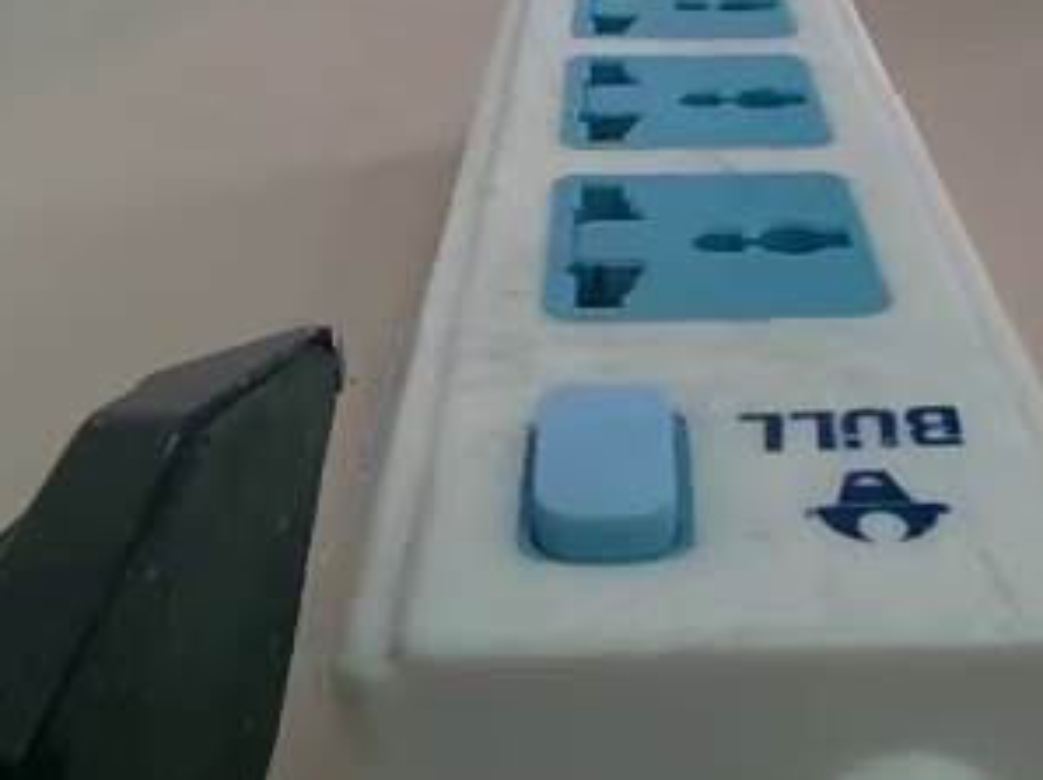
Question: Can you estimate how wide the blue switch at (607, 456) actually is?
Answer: 0.011 m

